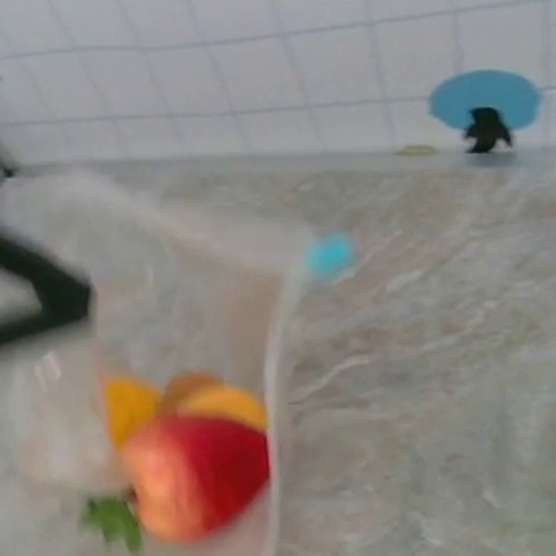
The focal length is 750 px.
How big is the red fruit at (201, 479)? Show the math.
Real span ≈ 6.6 cm
Opposite edges: (129, 479), (267, 479)
Span in pixels = 267 − 129 = 138 px
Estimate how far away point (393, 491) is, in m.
0.466
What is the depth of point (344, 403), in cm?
51.7
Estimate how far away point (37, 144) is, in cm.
84.4
